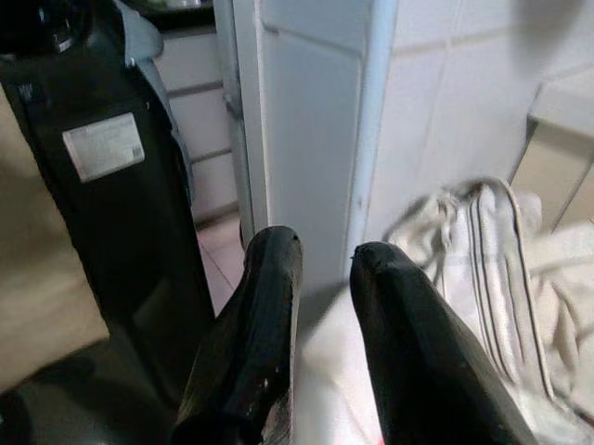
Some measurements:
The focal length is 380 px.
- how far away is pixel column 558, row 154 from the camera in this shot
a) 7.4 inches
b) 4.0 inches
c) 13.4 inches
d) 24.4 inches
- c
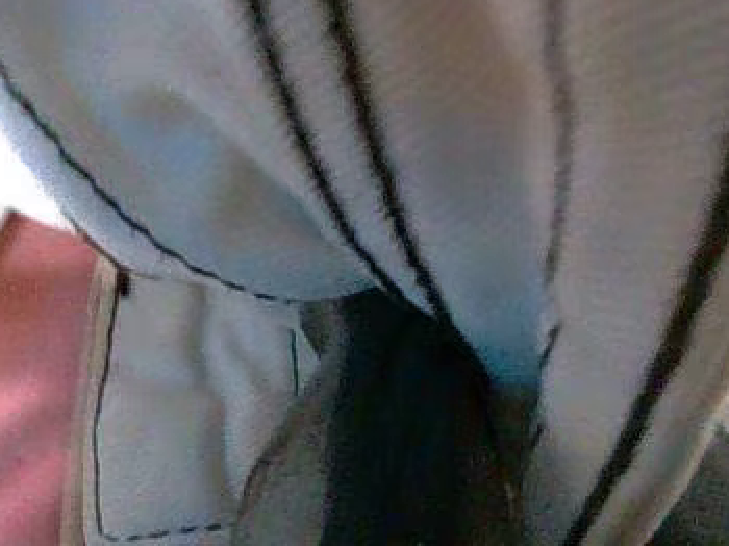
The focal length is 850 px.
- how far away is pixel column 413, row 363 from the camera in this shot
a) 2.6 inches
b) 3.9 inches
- a
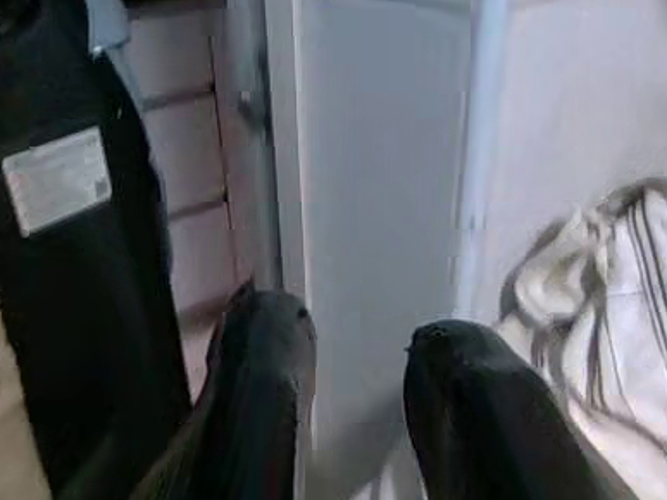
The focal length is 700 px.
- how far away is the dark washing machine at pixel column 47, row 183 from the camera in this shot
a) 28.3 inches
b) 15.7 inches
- b
